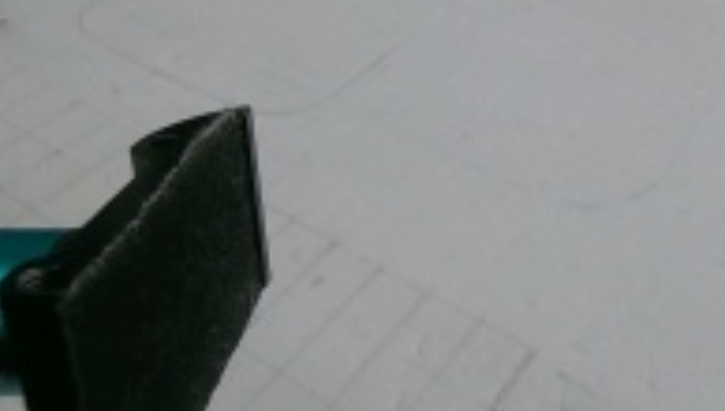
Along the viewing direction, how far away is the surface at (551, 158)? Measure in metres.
around 0.305 m
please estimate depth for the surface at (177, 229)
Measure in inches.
around 3.2 in
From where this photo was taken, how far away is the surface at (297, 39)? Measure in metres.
around 0.373 m
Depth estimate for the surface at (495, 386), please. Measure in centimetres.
around 24.0 cm
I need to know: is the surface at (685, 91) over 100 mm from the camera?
yep
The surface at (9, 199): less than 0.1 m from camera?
nope
